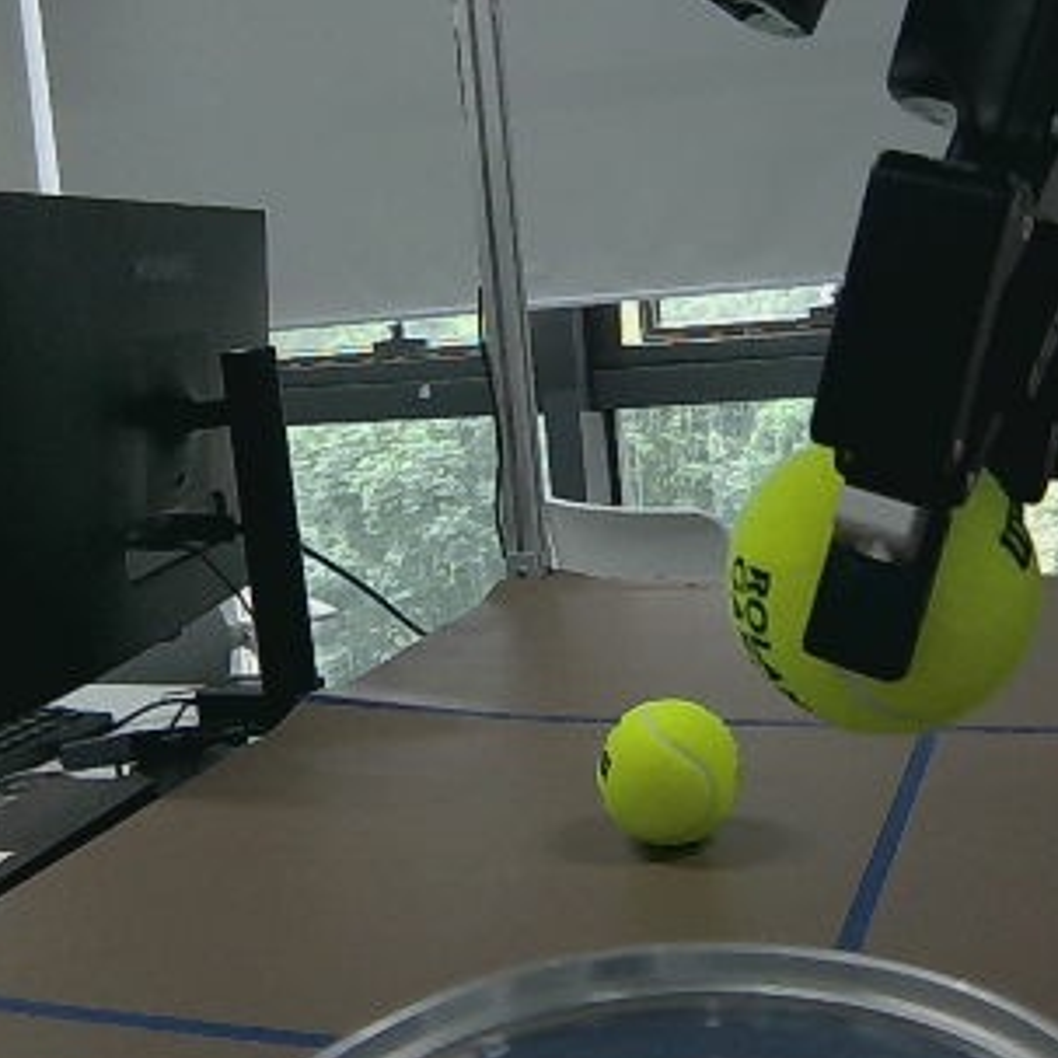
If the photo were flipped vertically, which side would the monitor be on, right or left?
left
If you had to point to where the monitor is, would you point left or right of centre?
left
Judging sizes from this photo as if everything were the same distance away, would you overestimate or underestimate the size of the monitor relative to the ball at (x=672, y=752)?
underestimate
